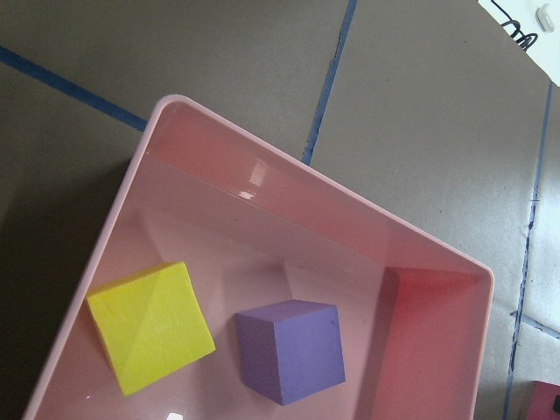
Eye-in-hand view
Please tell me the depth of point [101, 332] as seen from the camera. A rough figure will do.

The camera sees point [101, 332] at a depth of 24 cm.

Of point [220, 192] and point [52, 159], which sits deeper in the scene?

Checking point [220, 192] against point [52, 159], the farther from the camera turns out to be point [220, 192].

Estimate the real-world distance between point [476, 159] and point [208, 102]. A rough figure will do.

The Euclidean distance from point [476, 159] to point [208, 102] measures 38 cm.

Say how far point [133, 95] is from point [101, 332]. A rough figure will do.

From point [133, 95] to point [101, 332] it is 18 cm.

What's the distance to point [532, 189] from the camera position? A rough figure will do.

The distance between the lens and point [532, 189] is 62 cm.

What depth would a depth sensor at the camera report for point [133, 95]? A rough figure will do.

The estimated depth of point [133, 95] from the camera is 32 cm.

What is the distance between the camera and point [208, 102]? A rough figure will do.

The camera sees point [208, 102] at a depth of 35 cm.

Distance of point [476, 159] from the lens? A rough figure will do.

Judging by eye, point [476, 159] is 55 cm from the camera.

